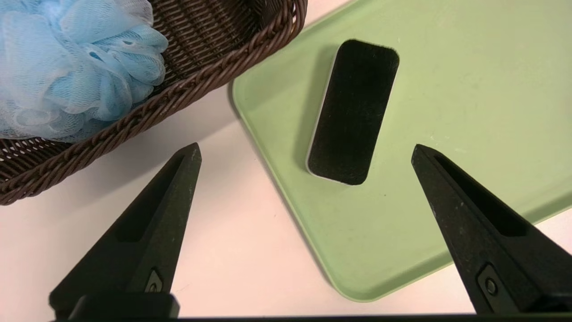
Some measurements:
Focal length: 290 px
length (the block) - 126 mm
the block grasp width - 56 mm
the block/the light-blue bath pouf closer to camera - The light-blue bath pouf
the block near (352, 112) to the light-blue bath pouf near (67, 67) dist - 219 mm
